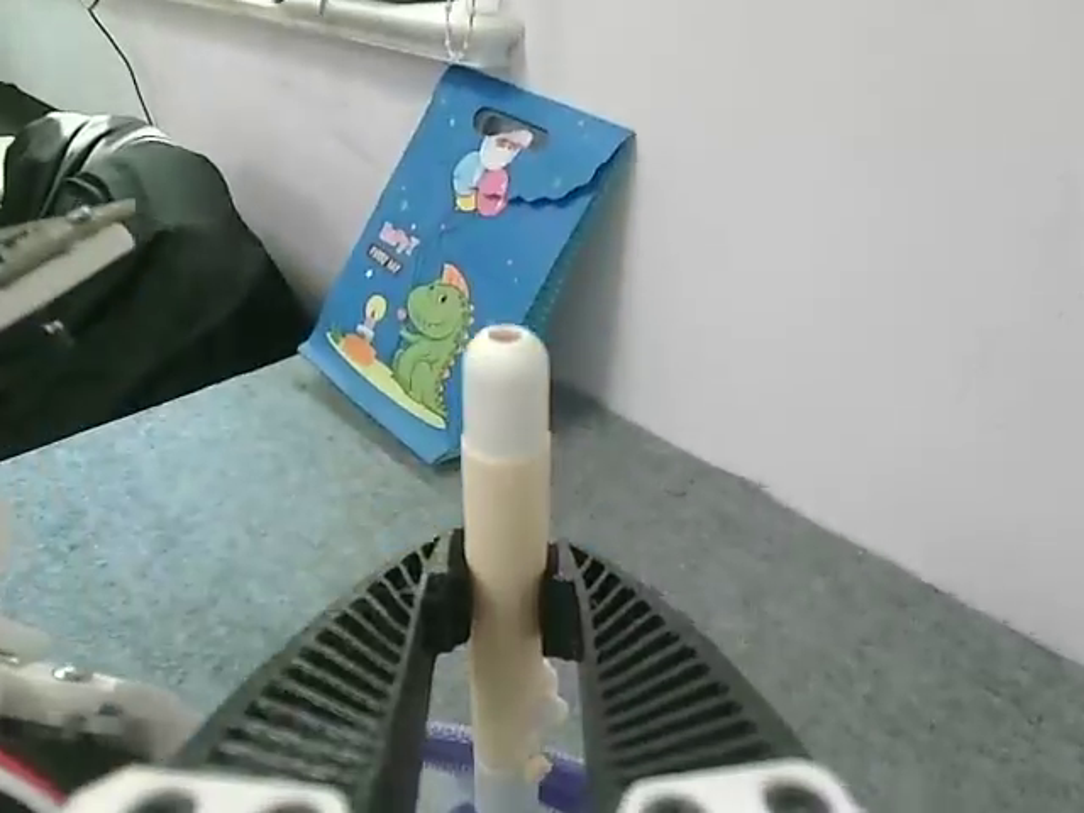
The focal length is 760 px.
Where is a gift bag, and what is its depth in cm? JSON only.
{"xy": [483, 237], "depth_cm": 55.5}
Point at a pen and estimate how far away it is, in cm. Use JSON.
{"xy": [505, 459], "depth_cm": 11.2}
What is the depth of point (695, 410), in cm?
55.1
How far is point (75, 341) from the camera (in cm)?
73.4
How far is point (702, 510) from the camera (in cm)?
51.2
